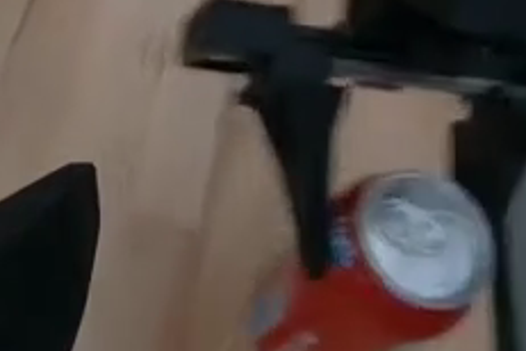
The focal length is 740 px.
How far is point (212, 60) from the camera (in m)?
0.262
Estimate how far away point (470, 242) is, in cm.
27.6
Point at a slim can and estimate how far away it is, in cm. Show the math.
Location: (413, 242)
Edge pixels: (332, 206), (400, 343)
Apparent span = sqrt((400 - 332)^2 + (343 - 206)^2) = 153 px
True span ≈ 5.5 cm
Distance from the camera = focal length * true span / apparent span = 740 * 5.5 / 153 = 26.6 cm
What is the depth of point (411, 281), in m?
0.259
